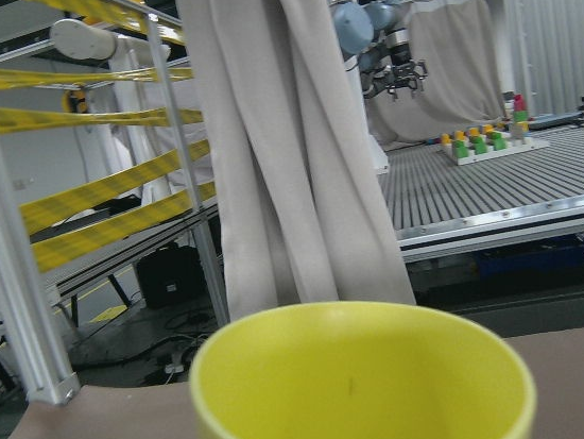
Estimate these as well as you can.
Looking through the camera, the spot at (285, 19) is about 0.928m away.
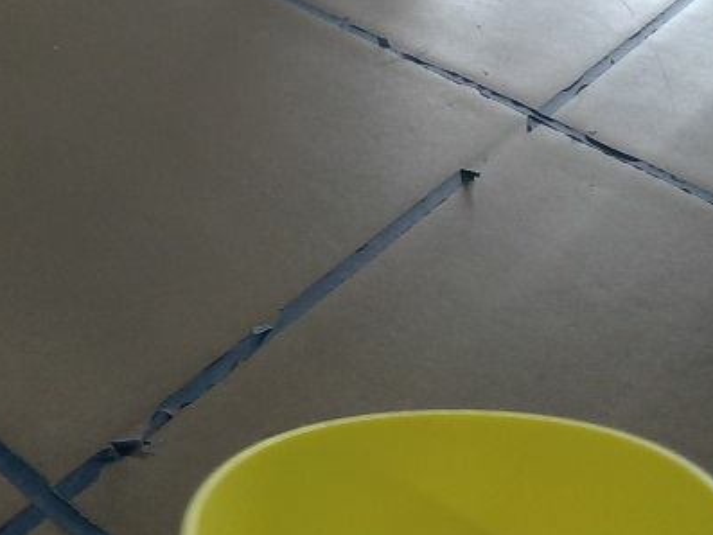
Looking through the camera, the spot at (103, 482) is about 0.341m away.
